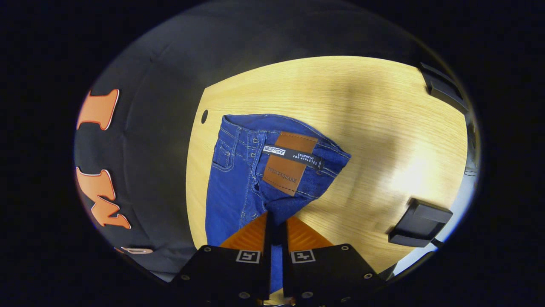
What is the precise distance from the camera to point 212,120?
378mm

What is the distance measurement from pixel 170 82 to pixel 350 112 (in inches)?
24.35

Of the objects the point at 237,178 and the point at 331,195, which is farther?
the point at 237,178

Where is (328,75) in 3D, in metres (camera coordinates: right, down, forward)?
(0.076, -0.129, 0.146)

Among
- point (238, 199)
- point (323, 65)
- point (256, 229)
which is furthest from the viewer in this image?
point (238, 199)

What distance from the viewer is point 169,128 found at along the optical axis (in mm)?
440

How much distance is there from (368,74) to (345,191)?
0.546 feet

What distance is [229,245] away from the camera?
7.3cm

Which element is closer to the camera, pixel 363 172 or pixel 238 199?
pixel 363 172

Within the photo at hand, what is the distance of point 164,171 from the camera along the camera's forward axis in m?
0.47

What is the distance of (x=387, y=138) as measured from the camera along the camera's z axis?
103 mm

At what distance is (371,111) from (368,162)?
2.47 inches

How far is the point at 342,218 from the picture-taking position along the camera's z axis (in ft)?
0.42

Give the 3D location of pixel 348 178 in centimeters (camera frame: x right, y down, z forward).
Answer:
(8.2, 2.5, 13.0)

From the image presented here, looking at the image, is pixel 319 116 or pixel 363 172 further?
pixel 319 116

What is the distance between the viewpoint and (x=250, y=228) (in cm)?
10.2

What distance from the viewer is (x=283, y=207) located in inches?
5.29

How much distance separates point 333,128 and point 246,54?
0.61 meters

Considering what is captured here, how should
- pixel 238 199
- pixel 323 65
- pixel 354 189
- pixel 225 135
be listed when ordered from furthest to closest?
1. pixel 225 135
2. pixel 238 199
3. pixel 323 65
4. pixel 354 189

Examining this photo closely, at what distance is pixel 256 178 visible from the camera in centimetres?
18.8

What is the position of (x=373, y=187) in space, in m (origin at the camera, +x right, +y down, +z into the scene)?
(0.104, 0.035, 0.111)

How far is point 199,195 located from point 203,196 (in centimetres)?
4.0

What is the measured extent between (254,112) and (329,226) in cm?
23.8
